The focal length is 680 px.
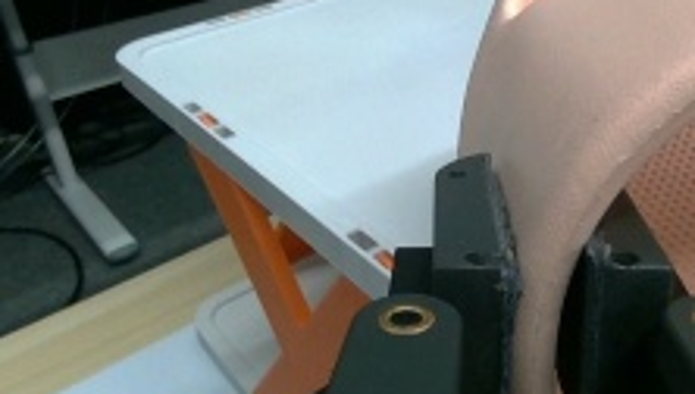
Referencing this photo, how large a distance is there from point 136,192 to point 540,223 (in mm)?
1883

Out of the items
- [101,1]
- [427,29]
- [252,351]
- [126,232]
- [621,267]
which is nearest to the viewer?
[621,267]

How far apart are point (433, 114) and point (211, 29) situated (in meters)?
0.142

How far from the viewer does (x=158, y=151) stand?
203.9cm

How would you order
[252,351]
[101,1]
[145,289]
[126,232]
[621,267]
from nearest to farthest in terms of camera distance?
[621,267] → [252,351] → [145,289] → [126,232] → [101,1]

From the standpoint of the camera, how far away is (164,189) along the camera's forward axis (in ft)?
6.147

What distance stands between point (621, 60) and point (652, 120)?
1.1cm

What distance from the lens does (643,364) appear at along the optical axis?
0.073 meters

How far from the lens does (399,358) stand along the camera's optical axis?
66mm

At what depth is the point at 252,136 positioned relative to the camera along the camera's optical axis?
0.240 meters

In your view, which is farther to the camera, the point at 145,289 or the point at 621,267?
the point at 145,289

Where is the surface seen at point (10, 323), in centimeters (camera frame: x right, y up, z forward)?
(-66.3, -25.2, 150.4)

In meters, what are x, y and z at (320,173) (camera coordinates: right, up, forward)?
(-0.007, 0.008, 0.217)

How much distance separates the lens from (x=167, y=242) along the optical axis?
5.511 ft

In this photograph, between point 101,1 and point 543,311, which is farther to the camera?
point 101,1

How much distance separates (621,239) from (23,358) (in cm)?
44.2

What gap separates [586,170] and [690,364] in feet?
0.077

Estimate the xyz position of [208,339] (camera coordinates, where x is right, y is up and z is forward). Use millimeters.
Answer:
(-74, -78, 397)

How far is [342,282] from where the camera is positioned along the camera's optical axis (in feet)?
0.674

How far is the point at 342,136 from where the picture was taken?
235 mm

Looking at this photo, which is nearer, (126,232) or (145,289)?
(145,289)

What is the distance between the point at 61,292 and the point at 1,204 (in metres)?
0.440

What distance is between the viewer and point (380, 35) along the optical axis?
0.312 metres
